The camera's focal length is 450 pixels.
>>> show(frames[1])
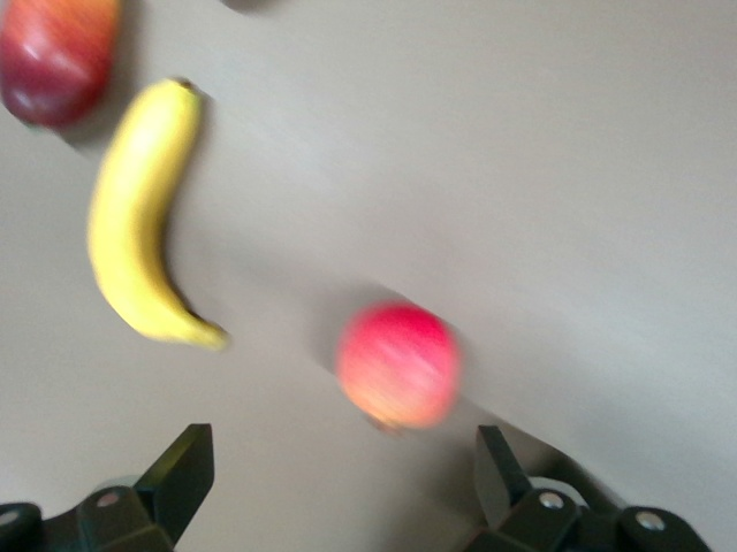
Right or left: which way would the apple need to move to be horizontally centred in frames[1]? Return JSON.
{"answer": "right"}
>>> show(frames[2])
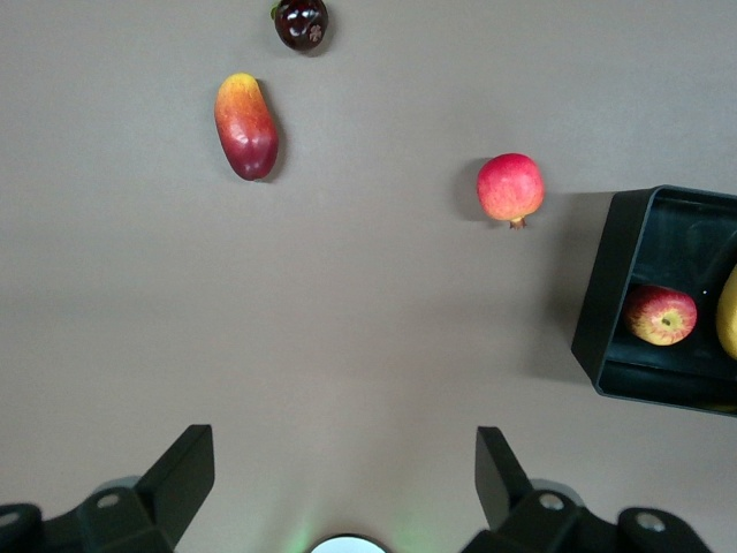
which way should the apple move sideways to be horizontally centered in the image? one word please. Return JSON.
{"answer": "left"}
